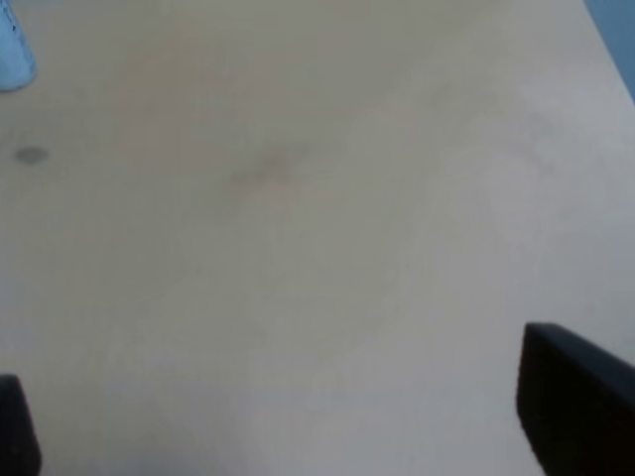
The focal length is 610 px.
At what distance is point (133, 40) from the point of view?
1.538 feet

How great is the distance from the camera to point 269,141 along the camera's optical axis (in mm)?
410

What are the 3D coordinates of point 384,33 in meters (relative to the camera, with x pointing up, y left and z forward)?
(0.167, -0.047, 0.469)

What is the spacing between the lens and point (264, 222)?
37.4cm

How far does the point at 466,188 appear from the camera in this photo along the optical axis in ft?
1.26

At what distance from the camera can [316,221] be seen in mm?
374

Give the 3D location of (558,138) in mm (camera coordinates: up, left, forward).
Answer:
(74, -155, 405)

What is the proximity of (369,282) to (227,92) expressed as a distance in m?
0.18

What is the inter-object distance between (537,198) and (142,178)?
0.819 ft

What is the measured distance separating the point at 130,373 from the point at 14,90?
236 millimetres

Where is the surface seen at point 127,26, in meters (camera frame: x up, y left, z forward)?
(0.175, 0.152, 0.478)

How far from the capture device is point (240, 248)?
36.4 cm

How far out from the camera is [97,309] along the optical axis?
0.34m

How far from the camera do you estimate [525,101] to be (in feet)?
1.39

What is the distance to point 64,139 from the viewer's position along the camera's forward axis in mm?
413

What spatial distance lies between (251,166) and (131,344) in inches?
5.44

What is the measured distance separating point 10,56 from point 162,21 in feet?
0.41

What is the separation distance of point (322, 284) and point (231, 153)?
118 mm
